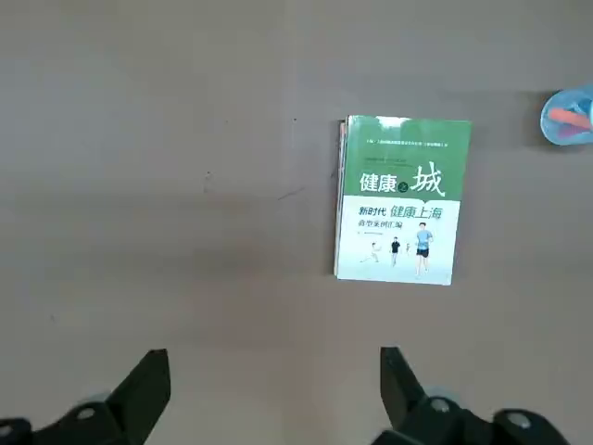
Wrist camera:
> How far are pixel (59,261) and pixel (16,133) from each other in metres? Digits only.
0.206
> Depth to pixel (59,261), please. In metres, please. Digits only.
0.577
> What is the distance between the camera and pixel (16,133) in metres? Digits only.
0.542
